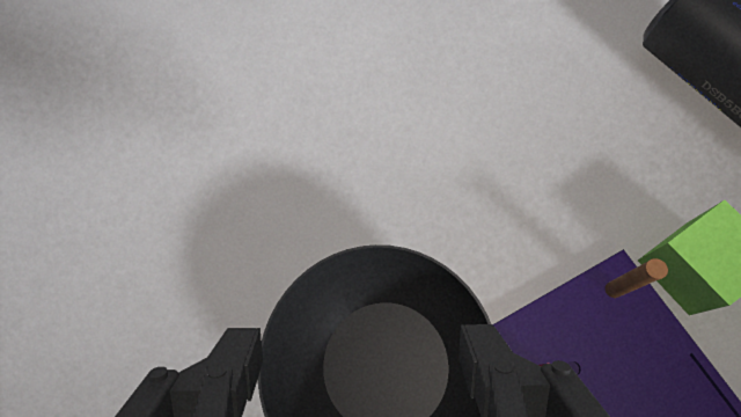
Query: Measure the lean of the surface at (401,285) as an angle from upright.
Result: 33 degrees
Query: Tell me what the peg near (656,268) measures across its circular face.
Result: 0.9 cm
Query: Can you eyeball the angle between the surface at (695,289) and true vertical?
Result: 0 degrees
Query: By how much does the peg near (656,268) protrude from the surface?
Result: 5.5 cm
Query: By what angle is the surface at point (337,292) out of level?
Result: 61 degrees
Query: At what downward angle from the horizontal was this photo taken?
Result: 70 degrees
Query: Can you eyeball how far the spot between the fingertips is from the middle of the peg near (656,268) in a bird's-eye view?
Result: 13.2 cm
